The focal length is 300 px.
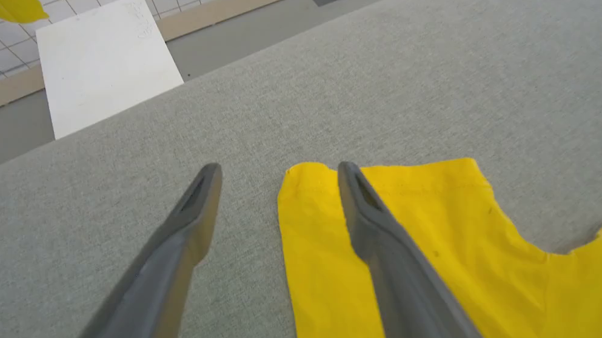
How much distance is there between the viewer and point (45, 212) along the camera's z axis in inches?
6.52

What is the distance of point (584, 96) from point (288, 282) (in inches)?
9.52

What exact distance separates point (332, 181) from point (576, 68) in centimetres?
21.2

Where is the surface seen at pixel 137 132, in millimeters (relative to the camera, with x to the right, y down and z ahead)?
(-114, -26, 193)

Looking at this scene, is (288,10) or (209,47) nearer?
(209,47)

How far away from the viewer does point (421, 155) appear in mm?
189

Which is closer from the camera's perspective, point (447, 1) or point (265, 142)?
point (265, 142)

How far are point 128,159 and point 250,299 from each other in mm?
118

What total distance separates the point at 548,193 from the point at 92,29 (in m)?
0.681

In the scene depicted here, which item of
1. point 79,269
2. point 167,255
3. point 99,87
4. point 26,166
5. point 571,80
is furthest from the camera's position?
point 99,87

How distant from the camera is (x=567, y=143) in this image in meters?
0.199

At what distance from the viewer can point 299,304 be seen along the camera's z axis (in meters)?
0.148

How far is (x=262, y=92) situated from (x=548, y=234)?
0.191 meters

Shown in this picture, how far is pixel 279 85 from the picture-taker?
0.699 feet

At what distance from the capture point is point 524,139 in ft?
0.651

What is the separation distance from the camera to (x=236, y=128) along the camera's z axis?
19.5 centimetres

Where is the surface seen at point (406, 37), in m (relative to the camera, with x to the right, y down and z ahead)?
(0.084, -0.105, 0.237)

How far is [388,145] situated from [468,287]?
0.283ft

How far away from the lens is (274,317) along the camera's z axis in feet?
0.488

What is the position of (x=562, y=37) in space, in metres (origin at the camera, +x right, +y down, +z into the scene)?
(0.209, -0.105, 0.243)

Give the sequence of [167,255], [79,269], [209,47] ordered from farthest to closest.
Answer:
1. [209,47]
2. [79,269]
3. [167,255]

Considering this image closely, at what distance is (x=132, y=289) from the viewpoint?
6.1 cm

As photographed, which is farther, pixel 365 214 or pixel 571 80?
pixel 571 80
